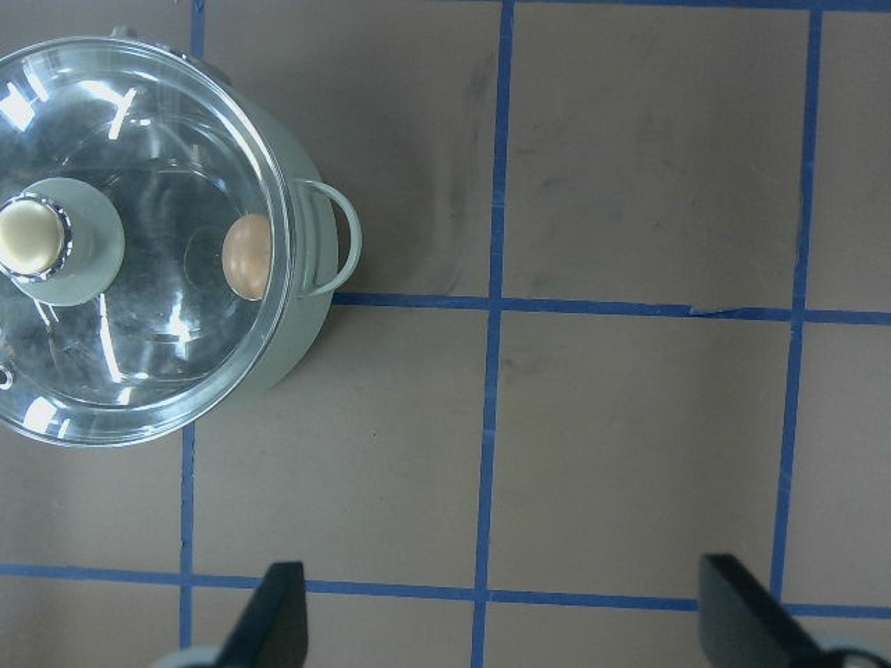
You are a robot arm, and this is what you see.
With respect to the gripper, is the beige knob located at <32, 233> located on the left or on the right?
left
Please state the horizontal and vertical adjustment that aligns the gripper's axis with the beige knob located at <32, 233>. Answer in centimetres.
21.5 cm to the left; 9.3 cm up
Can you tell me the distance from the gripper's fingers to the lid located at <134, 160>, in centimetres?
41.7 cm
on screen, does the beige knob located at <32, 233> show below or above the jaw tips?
above
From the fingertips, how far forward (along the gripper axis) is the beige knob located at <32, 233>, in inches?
6.3 in
